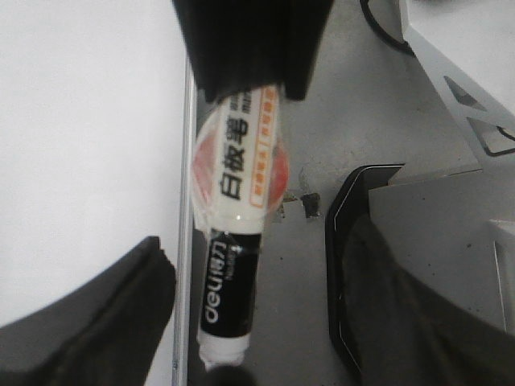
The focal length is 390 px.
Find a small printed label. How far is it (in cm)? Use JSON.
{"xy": [228, 301], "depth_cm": 10.1}
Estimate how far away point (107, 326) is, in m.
0.075
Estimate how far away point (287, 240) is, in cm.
106.4
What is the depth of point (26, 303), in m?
0.288
